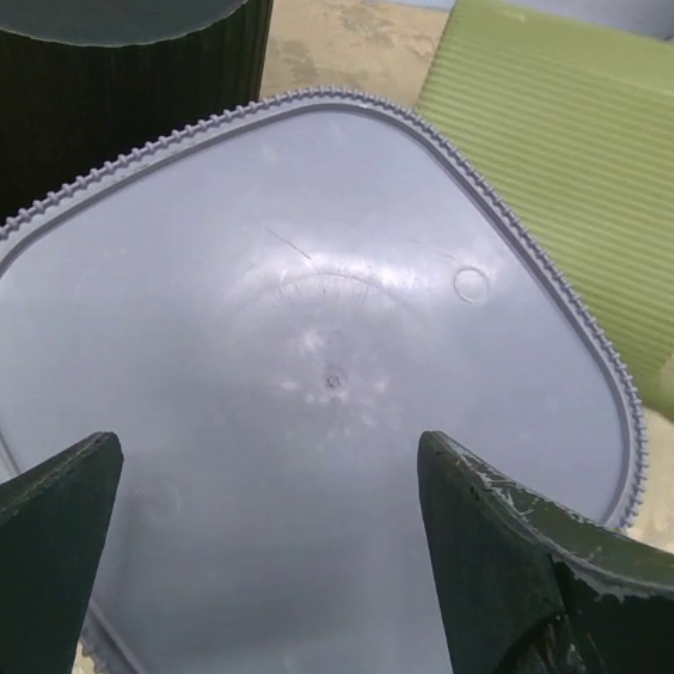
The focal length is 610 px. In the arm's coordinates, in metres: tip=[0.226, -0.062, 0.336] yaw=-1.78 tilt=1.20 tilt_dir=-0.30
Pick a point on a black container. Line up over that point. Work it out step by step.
Black container: pixel (55, 80)
Going straight down, the gripper lands at: (249, 462)
Offset right in the picture ≈ -0.081 m
Offset up in the picture ≈ 0.162 m
Picture right, in the arm's axes = (cos(yaw), sin(yaw)) = (cos(-1.78), sin(-1.78)) = (-0.208, -0.978)
Picture up, in the arm's axes = (-sin(yaw), cos(yaw)) = (0.978, -0.208)
Move = offset right × picture right + offset up × picture up = -0.081 × (-0.208, -0.978) + 0.162 × (0.978, -0.208) = (0.175, 0.046) m
New position = tip + move = (0.226, -0.062) + (0.175, 0.046) = (0.401, -0.016) m
Length of the move = √(0.175² + 0.046²) = 0.181 m
Lined up before moving (within 0.02 m)? 0.181 ≥ 0.02, so no
